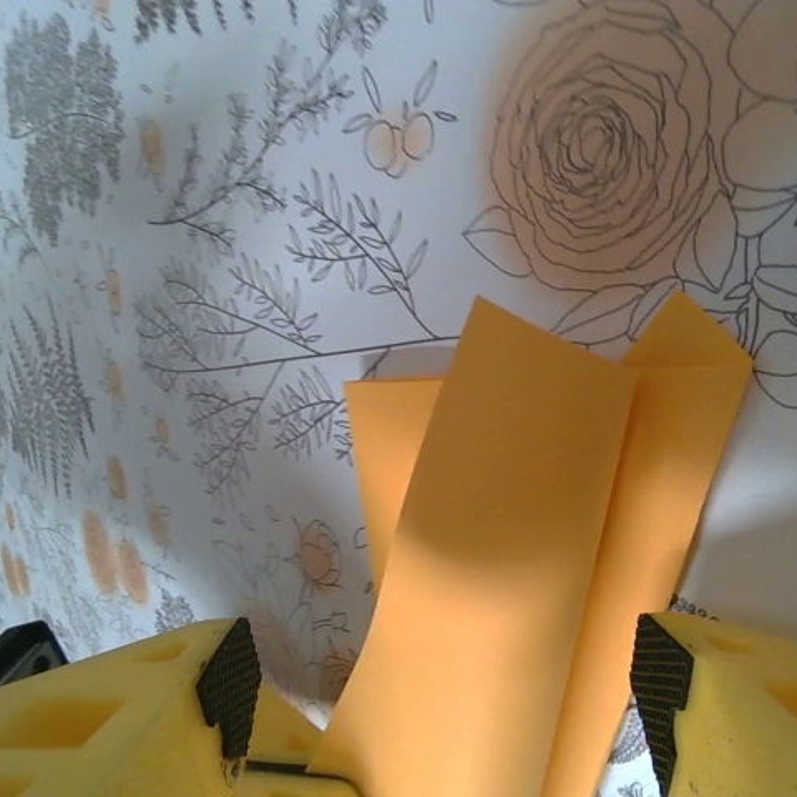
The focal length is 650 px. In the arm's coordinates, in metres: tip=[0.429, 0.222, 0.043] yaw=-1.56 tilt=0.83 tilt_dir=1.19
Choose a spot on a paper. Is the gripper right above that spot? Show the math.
Paper: at (450, 704)
Spot straight below the gripper: (477, 628)
Error right in the image ≈ -0.006 m
Error up in the image ≈ -0.016 m
Image right, in the arm's axes = (cos(yaw), sin(yaw)) = (cos(-1.56), sin(-1.56)) = (0.011, -1.000)
Image up, in the arm's axes = (-sin(yaw), cos(yaw)) = (1.000, 0.011)
Move = error right × image right + error up × image up = -0.006 × (0.011, -1.000) + (-0.016) × (1.000, 0.011) = (-0.016, 0.006) m
Goal = tip + move = (0.429, 0.222) + (-0.016, 0.006) = (0.413, 0.228) m
Distance to move = √((-0.016)² + 0.006²) = 0.017 m
Lined up (within 0.02 m)? 0.017 < 0.02, so yes
